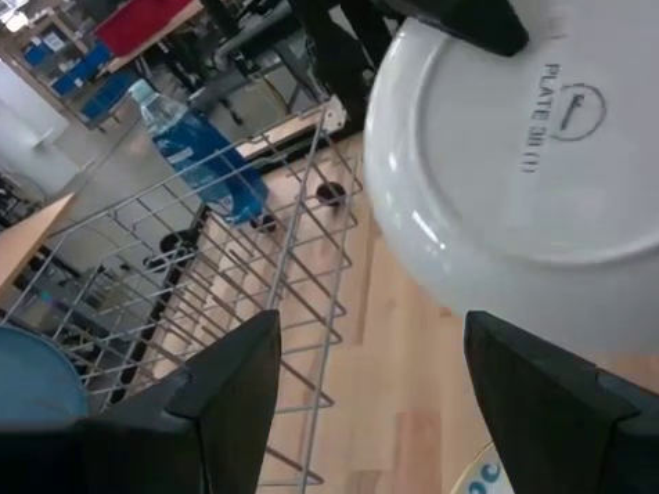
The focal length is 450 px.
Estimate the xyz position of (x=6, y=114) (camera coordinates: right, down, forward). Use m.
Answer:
(-3.318, -1.365, 4.600)

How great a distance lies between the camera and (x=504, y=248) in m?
0.198

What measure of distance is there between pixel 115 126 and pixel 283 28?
474.4cm

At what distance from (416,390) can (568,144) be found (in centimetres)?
27.9

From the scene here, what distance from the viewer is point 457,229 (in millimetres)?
211

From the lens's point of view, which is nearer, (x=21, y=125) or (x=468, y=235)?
(x=468, y=235)

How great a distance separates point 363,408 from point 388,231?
0.242m

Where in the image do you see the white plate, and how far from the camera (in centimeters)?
[579,163], 18.5 centimeters

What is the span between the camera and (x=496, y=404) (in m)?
0.089

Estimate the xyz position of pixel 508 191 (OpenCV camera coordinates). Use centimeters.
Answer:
(8.1, -2.5, 20.1)

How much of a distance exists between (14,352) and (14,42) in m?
5.434

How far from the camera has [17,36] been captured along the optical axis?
15.207 ft

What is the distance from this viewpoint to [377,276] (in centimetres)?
53.0

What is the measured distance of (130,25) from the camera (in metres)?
2.703

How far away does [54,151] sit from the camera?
4897mm

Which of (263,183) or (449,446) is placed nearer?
(449,446)

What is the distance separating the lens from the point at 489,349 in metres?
0.092

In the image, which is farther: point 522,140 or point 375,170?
point 375,170
